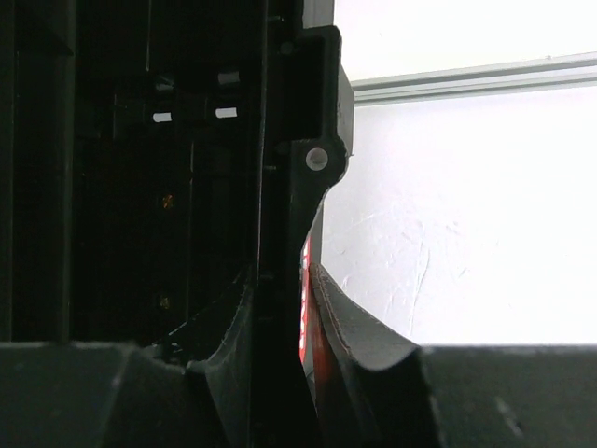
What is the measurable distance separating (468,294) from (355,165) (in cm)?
24.3

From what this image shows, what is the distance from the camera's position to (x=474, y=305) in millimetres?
491

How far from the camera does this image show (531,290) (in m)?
0.471

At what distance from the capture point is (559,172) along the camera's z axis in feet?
1.625

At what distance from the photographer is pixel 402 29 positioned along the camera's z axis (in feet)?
1.689

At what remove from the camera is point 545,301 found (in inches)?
18.21

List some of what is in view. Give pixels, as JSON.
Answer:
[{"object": "red-labelled handle", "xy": [305, 281]}]

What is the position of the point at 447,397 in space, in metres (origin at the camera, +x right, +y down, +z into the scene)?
(0.012, 0.014, 0.033)

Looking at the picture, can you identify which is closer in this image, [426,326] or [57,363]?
[57,363]

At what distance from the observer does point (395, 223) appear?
56.2 cm

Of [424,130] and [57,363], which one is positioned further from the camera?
[424,130]

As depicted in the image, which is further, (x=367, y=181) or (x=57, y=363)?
(x=367, y=181)

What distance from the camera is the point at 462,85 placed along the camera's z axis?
22.27 inches

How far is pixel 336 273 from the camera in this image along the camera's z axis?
57.7 cm

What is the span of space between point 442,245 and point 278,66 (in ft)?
1.527

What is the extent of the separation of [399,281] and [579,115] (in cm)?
30.3

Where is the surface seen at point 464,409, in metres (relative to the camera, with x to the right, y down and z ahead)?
(0.013, 0.014, 0.031)

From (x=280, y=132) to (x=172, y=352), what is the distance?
0.212ft
